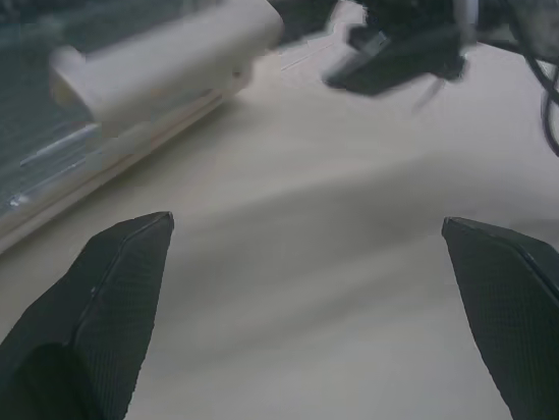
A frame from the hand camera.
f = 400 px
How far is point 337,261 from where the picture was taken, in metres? Roughly 0.260 metres.
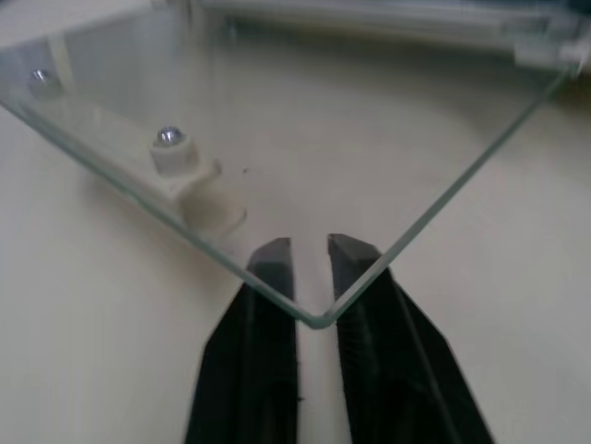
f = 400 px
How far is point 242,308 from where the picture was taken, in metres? Roughly 0.069 metres.
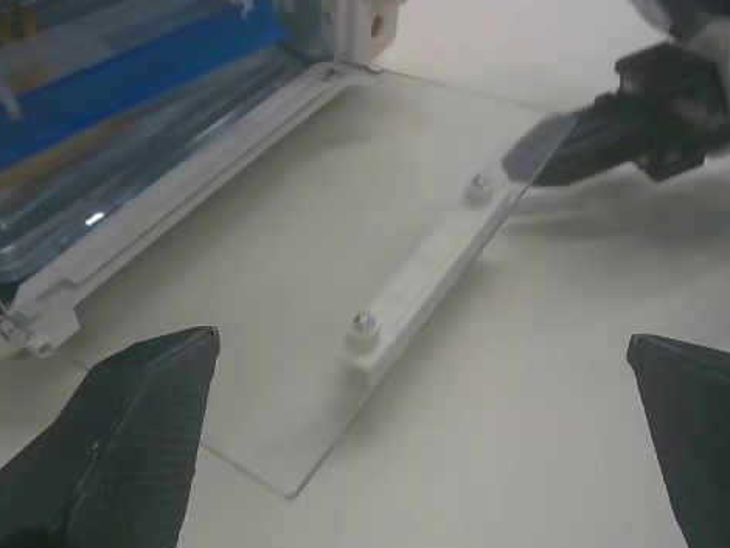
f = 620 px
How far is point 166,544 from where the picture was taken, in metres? Roughly 0.077 metres.
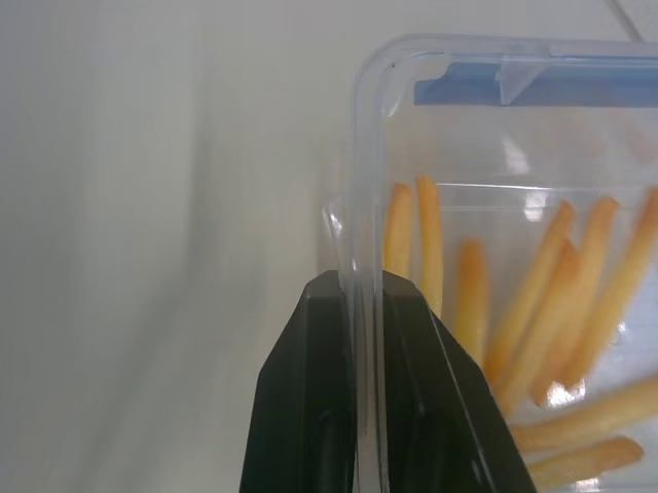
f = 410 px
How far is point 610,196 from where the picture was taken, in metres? Roughly 0.152 metres.
